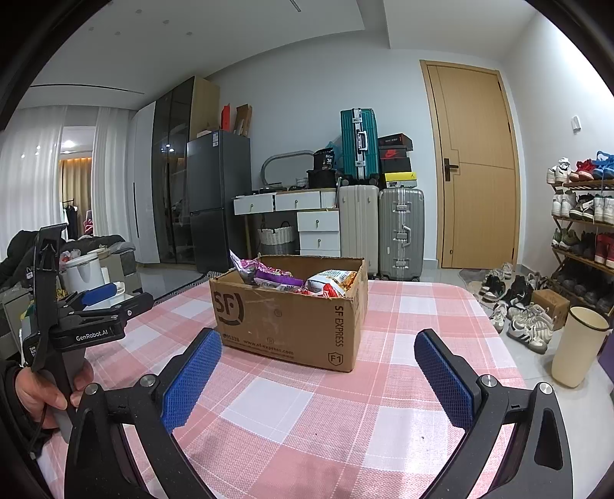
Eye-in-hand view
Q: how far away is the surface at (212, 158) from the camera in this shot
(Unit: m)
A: 2.236 meters
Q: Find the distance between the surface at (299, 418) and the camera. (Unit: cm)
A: 21.5 centimeters
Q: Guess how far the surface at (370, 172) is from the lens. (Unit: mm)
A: 1959 millimeters
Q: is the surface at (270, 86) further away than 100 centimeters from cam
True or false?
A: true
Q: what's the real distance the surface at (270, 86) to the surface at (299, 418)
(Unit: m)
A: 3.296 meters
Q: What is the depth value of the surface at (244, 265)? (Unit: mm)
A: 329 millimeters
